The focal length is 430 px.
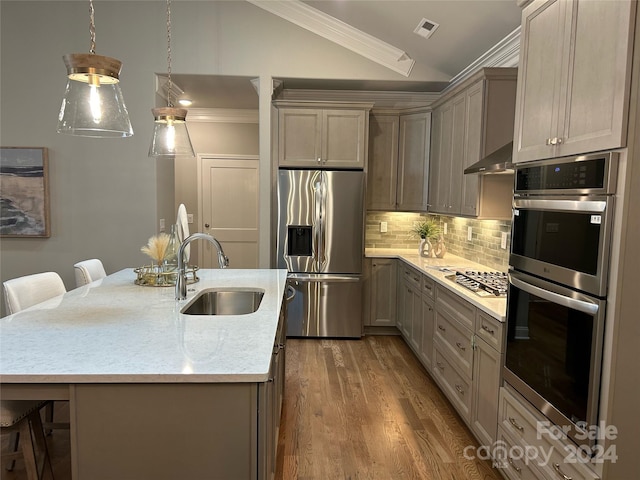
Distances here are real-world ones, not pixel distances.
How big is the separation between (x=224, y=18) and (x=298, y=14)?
71 cm

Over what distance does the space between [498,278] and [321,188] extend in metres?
1.94

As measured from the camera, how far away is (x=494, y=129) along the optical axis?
10.3ft

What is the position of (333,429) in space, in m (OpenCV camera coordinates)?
(0.09, 1.22, 2.75)

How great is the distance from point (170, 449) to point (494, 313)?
1692mm

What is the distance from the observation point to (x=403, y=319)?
172 inches

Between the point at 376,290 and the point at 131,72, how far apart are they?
10.8ft

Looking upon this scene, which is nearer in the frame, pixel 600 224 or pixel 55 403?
pixel 600 224

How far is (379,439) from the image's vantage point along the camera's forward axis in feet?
8.68

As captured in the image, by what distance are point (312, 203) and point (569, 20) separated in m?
2.90

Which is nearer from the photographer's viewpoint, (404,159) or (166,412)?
(166,412)

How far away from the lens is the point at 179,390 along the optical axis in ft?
4.41

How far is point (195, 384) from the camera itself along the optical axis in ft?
4.41

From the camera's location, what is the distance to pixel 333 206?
4.36 metres

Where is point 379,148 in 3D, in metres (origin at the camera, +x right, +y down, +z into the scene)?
(0.65, -1.00, 4.68)

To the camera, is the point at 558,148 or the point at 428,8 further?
the point at 428,8

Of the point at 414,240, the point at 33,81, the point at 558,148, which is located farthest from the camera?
the point at 414,240

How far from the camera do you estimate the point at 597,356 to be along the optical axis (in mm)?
1504

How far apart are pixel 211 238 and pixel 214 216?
4.07 meters

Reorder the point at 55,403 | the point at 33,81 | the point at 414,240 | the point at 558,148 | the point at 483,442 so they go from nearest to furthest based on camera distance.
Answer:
the point at 558,148
the point at 483,442
the point at 55,403
the point at 33,81
the point at 414,240

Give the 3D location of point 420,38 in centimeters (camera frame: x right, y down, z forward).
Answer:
(89, -179, 378)

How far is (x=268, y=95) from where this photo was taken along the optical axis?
13.8 ft

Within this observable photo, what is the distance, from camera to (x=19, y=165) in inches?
161
